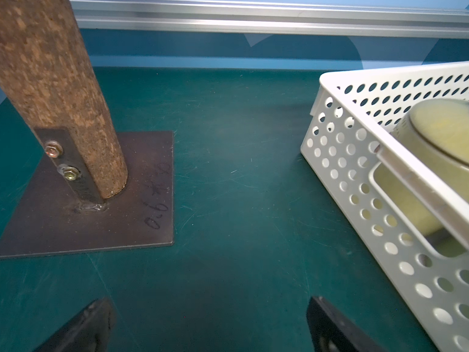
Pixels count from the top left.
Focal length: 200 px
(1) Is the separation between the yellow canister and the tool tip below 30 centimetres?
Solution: yes
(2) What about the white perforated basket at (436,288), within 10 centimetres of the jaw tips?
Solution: no
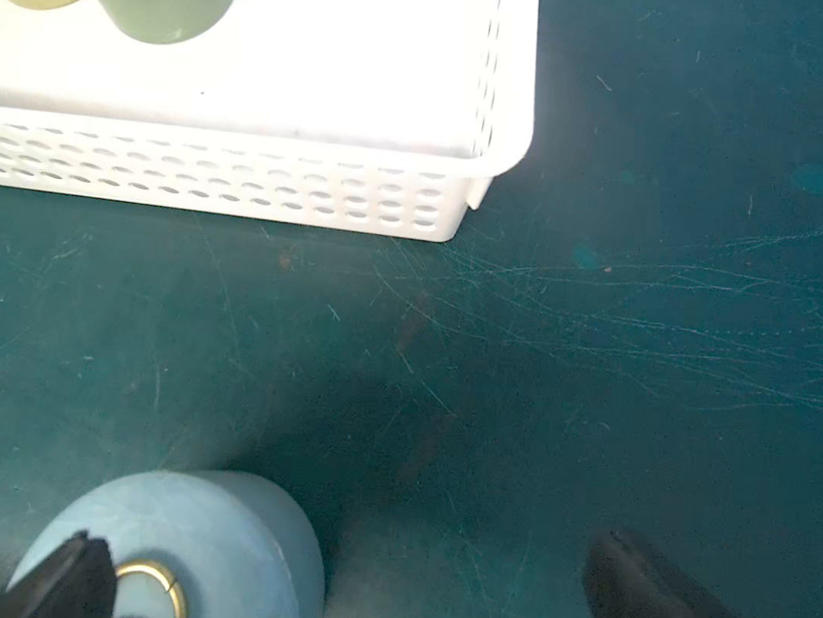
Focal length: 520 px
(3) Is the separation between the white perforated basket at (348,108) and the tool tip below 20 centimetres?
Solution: no
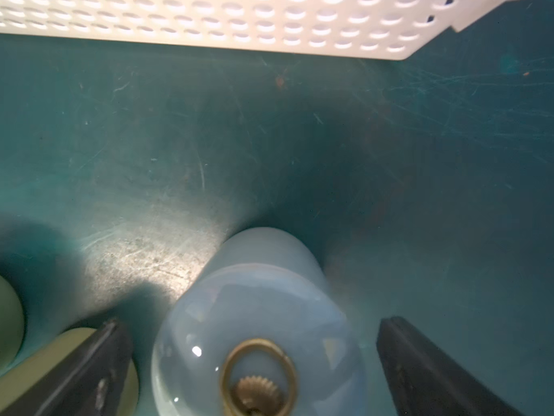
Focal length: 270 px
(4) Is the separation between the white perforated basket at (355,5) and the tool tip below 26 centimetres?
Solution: yes
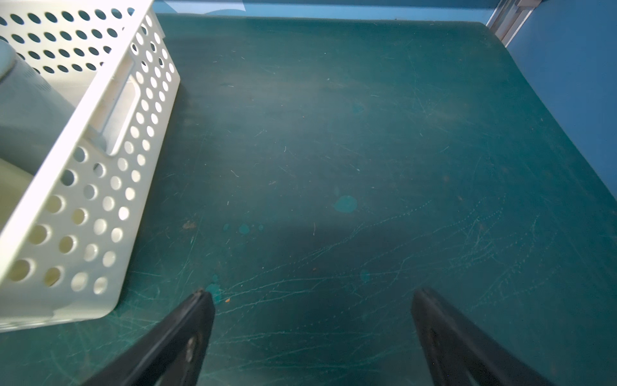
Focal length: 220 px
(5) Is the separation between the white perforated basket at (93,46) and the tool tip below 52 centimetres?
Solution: yes
